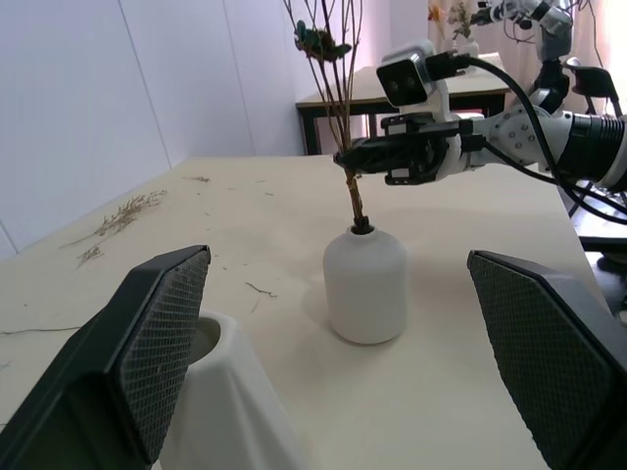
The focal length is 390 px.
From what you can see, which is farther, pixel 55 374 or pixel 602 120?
pixel 602 120

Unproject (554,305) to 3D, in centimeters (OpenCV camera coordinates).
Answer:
(4.3, 1.2, 6.9)

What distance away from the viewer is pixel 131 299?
6.9 cm

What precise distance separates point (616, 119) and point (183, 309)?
1.310 feet

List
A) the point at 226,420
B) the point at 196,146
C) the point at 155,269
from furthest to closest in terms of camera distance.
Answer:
the point at 196,146 > the point at 226,420 > the point at 155,269

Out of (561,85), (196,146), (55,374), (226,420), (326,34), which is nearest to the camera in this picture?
(55,374)

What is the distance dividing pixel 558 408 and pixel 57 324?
1.666ft

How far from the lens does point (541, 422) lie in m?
0.07

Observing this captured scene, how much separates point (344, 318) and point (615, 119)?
29.1 centimetres

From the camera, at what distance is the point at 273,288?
1.454 feet

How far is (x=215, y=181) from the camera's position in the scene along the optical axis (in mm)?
839

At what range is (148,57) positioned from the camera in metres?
0.84

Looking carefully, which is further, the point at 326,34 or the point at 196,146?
the point at 196,146

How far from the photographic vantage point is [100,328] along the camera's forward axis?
0.06 m

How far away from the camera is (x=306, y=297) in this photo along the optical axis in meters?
0.42

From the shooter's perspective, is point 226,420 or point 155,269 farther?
point 226,420

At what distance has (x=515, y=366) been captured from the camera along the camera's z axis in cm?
8.1

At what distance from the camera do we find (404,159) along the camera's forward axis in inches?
12.81

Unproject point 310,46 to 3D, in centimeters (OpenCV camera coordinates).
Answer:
(-0.2, -14.1, 28.4)

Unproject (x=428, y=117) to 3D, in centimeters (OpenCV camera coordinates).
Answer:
(10.3, -10.6, 34.4)

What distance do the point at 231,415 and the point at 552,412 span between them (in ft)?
0.40

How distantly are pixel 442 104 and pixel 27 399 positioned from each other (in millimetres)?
348
